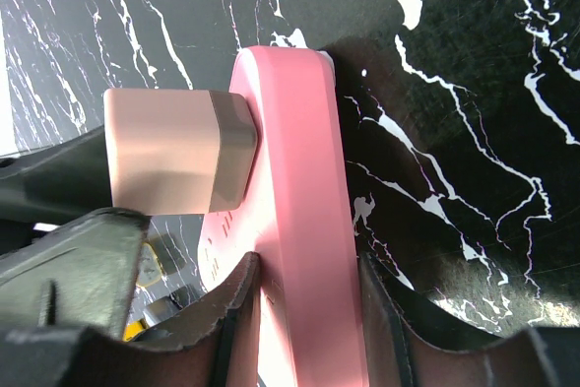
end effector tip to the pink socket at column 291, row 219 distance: 29 millimeters
